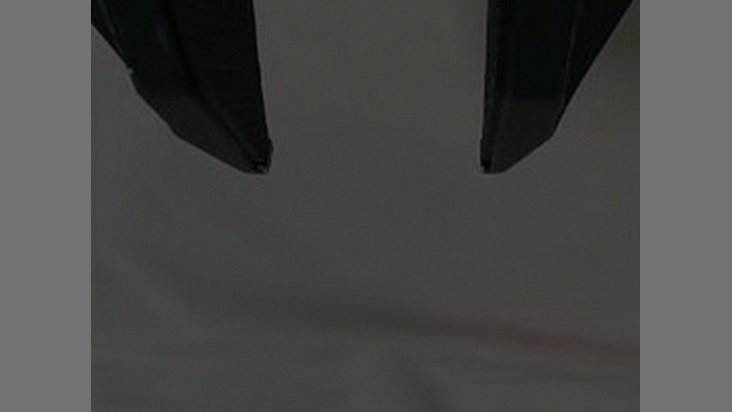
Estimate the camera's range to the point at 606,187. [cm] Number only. 36.2
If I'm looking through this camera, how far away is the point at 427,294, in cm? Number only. 38.9
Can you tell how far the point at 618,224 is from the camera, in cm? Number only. 36.9
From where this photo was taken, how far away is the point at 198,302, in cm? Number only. 39.5
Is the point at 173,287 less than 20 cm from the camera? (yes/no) no
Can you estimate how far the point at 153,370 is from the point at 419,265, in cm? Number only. 14.1
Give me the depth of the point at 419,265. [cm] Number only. 38.3
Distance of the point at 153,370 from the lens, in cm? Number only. 41.2
